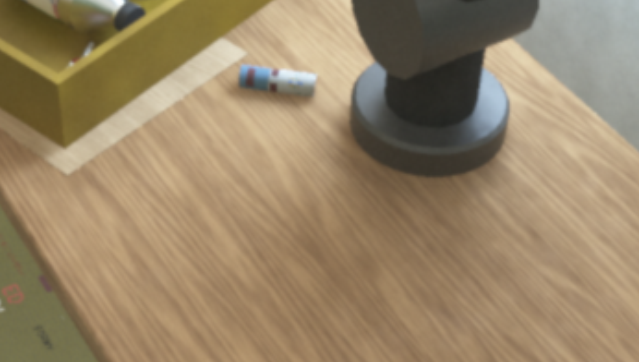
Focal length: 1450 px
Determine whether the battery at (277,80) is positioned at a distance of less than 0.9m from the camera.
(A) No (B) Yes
(A)
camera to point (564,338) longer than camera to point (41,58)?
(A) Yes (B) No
(B)
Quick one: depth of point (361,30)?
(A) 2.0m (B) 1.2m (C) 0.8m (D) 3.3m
(B)
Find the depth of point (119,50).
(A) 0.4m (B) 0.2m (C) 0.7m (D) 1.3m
(D)
